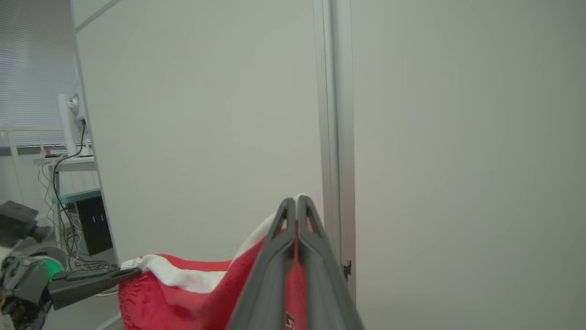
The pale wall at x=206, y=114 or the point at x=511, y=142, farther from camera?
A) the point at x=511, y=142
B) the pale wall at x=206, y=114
B
